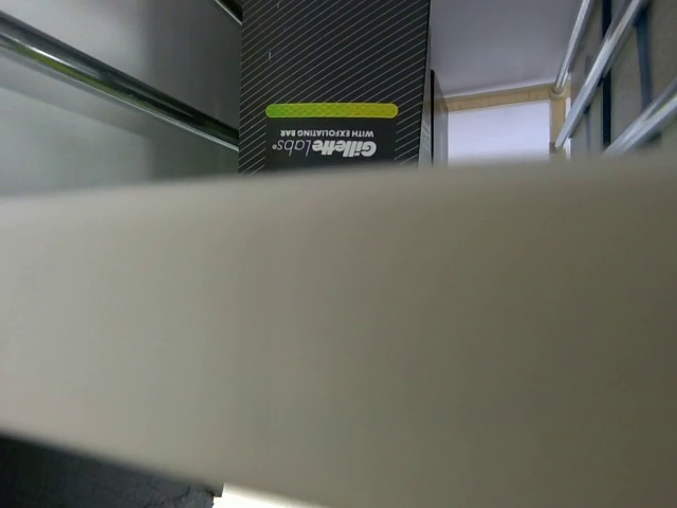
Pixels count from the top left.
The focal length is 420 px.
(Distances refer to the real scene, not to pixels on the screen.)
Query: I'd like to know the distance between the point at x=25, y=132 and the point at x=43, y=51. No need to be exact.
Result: 1 in.
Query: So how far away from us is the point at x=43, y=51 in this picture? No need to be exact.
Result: 5 in.
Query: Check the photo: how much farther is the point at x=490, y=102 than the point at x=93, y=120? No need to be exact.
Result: 11 in.
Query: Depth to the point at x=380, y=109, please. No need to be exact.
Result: 5 in.
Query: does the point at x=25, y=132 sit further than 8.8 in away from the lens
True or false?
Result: False.
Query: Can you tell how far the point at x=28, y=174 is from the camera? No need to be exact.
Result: 5 in.
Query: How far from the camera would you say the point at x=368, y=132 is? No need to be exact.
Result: 5 in.
